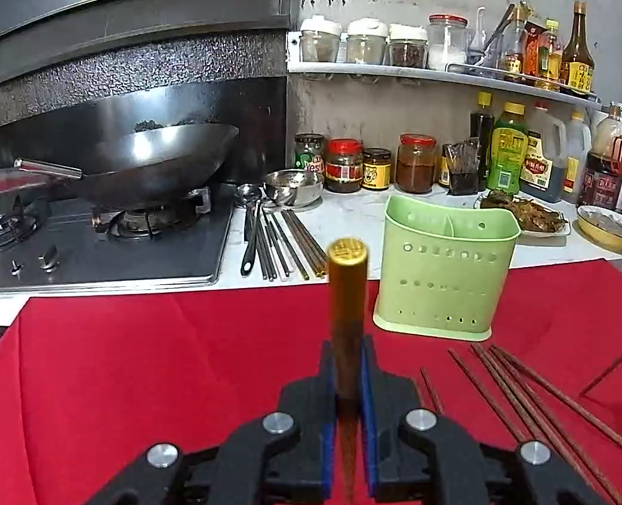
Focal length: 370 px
1. Could you estimate how far the spot at (230,474) is from the camera?
0.057 m
2. So how far is the spot at (163,127) from the spot at (230,474)?
0.856 m
3. Say the depth of the spot at (567,379).
0.313 m
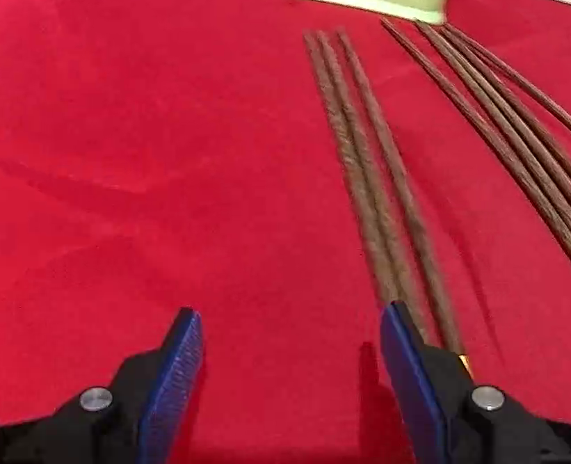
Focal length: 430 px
4. Could you estimate how far the spot at (118,277) is from the camera?
0.155 m
5. So how far is the spot at (277,283) from the spot at (62,268)?
0.086 m
6. Say the depth of the spot at (62,268).
0.155 m
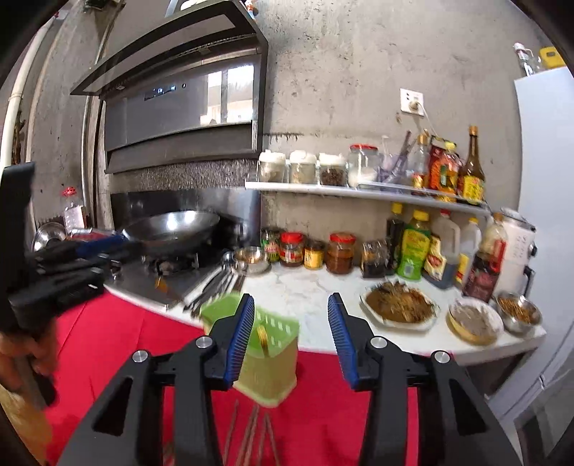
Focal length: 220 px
7. Could you estimate how far the spot at (258,67) is from the camera?
0.560 m
8. So how far is the spot at (382,96) from the spot at (142,278)?
1.005 m
9. Say the depth of the spot at (117,289).
0.530 m
